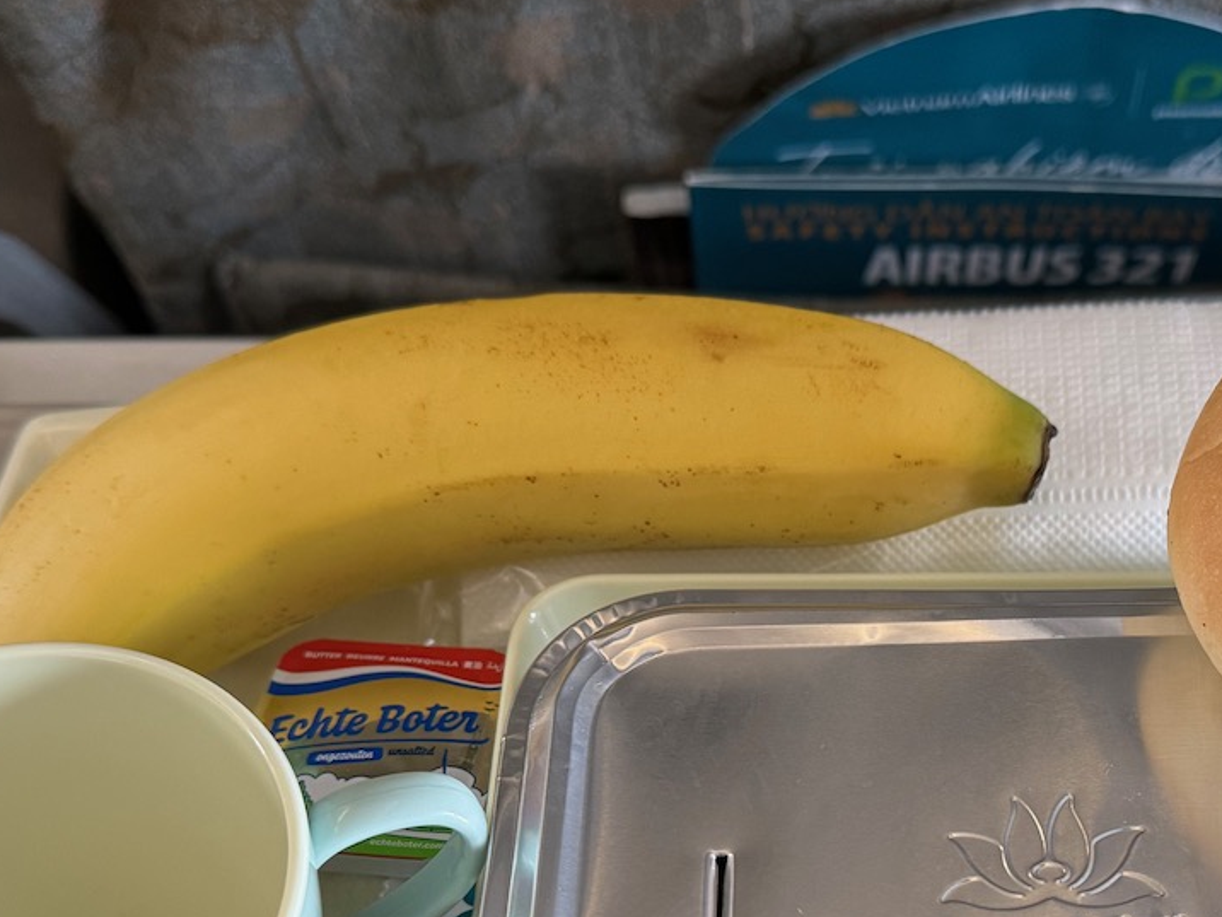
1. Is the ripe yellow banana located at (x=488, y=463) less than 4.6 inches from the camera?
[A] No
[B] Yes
[A] No
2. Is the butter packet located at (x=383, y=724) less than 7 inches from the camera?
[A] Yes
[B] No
[B] No
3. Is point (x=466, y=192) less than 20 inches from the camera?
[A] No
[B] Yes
[B] Yes
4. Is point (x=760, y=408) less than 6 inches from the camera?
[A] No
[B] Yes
[A] No
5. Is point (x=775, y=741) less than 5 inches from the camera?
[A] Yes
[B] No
[B] No
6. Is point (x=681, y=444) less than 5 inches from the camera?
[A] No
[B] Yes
[A] No
